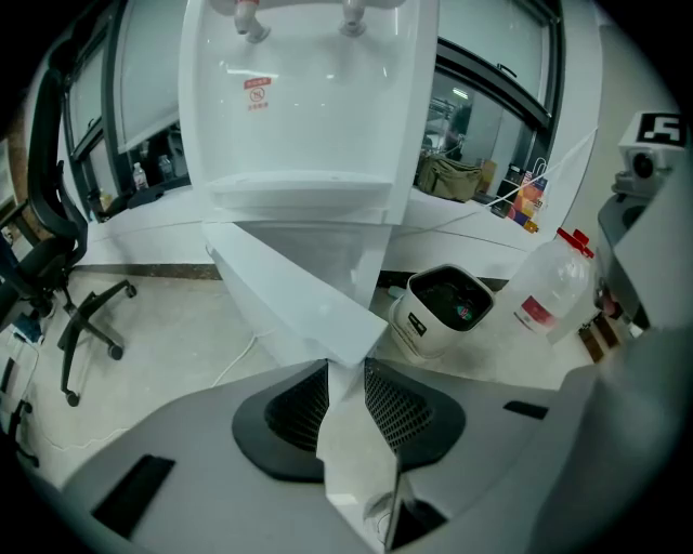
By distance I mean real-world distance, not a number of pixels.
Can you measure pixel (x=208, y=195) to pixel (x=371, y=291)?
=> 35.5 cm.
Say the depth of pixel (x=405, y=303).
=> 41.2 cm.
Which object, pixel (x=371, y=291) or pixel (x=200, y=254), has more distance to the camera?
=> Pixel (x=200, y=254).
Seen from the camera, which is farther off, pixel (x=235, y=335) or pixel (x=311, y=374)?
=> Pixel (x=235, y=335).
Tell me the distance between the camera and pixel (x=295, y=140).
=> 16.3 cm.
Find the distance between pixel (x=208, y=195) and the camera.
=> 17.0 cm.
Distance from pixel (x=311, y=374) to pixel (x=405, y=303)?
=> 37.4 cm.
